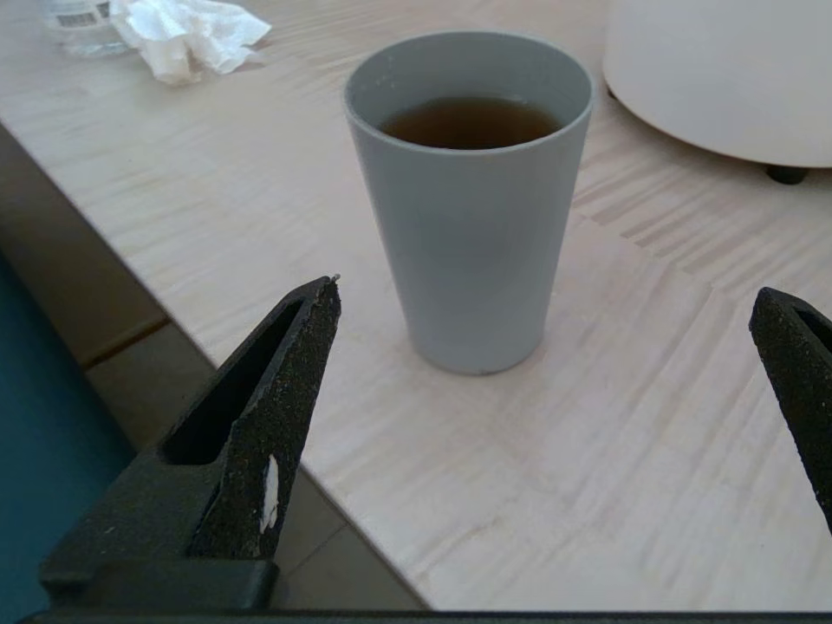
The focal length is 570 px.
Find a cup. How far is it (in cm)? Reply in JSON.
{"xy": [469, 200], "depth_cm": 17.5}
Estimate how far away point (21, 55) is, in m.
0.442
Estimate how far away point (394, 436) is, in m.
0.221
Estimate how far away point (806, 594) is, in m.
0.180
